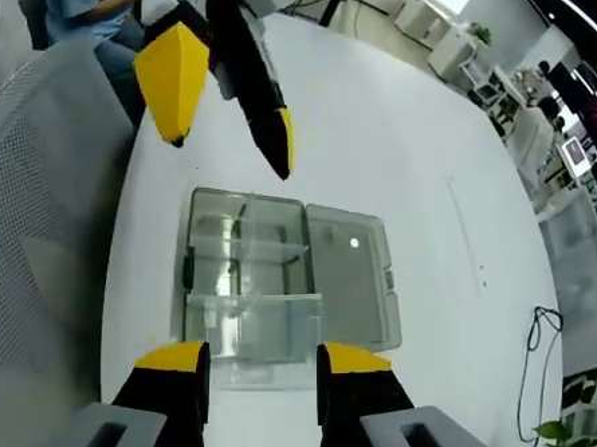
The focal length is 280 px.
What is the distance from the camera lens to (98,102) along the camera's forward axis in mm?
230

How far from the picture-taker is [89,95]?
21.3cm

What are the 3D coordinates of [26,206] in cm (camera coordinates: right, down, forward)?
(-23.0, -1.4, 15.8)

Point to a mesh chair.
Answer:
[8, 266]

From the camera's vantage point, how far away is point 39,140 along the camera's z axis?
164 mm

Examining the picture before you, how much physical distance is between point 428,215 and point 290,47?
442mm

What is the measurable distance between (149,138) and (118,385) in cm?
28.3

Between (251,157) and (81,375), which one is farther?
(251,157)

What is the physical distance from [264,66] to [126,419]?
0.681 feet

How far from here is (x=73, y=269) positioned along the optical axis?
208mm

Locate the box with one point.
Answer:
[278,266]

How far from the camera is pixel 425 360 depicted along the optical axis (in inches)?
13.05

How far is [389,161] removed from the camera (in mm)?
472

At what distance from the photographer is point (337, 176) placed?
1.320ft

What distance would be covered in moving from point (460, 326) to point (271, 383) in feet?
1.05

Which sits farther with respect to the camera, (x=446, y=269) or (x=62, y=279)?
(x=446, y=269)

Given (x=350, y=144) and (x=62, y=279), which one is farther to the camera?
(x=350, y=144)

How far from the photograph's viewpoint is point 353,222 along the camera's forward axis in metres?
0.34

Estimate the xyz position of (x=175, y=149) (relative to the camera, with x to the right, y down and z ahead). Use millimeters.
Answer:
(-149, -91, 315)
